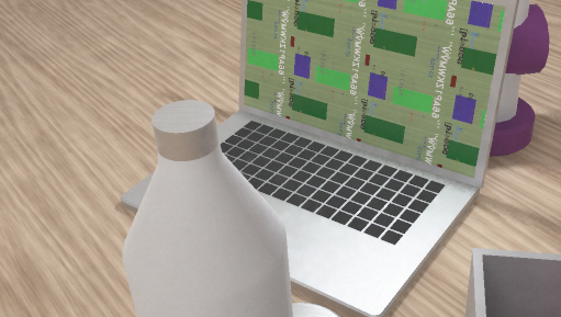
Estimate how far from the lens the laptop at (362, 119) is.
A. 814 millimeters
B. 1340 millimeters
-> A
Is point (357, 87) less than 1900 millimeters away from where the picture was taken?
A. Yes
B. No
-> A
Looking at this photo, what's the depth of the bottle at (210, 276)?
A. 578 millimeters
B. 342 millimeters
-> B
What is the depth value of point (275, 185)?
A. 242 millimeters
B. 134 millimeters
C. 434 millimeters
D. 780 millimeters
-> D
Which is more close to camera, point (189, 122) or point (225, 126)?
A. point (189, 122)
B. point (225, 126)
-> A
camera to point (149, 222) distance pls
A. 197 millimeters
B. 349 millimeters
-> B
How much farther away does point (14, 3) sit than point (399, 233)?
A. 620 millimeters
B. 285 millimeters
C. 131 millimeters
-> A
